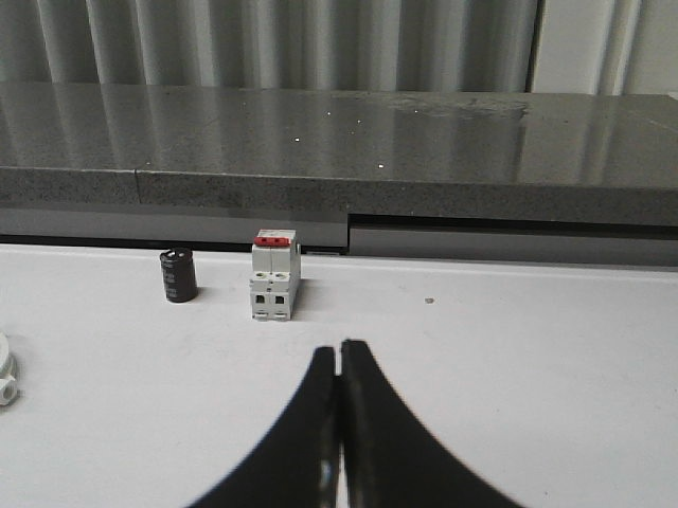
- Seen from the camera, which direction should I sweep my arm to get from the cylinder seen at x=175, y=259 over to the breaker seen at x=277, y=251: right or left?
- Right.
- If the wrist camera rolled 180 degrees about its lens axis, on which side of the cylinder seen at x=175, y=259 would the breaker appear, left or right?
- Left.
